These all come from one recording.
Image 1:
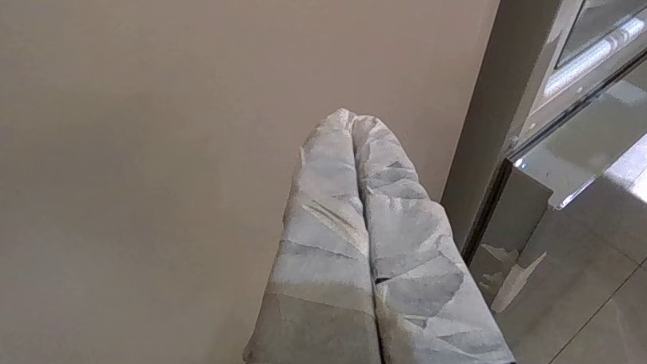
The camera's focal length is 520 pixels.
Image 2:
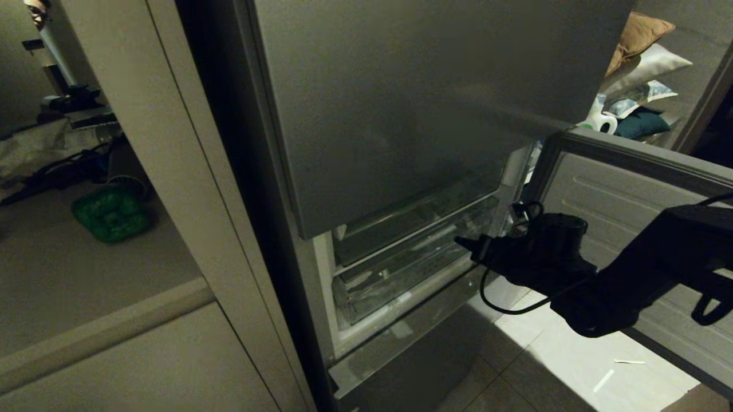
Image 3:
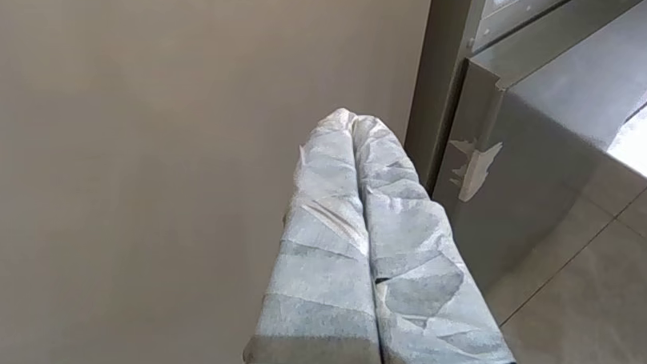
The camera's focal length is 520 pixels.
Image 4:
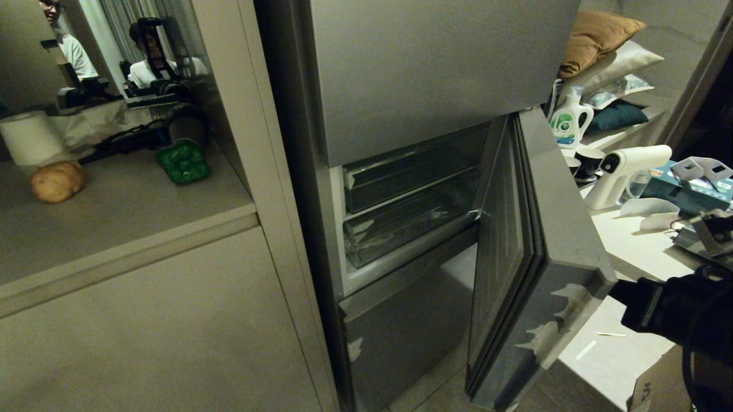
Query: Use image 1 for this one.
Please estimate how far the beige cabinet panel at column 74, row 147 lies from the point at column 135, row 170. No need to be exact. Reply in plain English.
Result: Straight-line distance, the beige cabinet panel at column 74, row 147 to the point at column 135, row 170: 0.03 m.
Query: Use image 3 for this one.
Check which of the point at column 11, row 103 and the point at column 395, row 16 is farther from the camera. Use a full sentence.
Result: In terms of distance to the camera, between the point at column 11, row 103 and the point at column 395, row 16 the larger belongs to the point at column 395, row 16.
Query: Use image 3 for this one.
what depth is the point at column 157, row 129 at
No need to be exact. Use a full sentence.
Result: The depth of the point at column 157, row 129 is 0.38 m.
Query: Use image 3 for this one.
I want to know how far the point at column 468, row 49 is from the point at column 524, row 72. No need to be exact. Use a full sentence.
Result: Between the point at column 468, row 49 and the point at column 524, row 72, the distance is 0.06 m.
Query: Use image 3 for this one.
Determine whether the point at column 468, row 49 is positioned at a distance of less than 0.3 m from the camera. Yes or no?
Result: No
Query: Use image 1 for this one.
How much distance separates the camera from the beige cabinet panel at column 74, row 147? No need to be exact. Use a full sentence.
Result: The range from the camera to the beige cabinet panel at column 74, row 147 is 0.21 m.
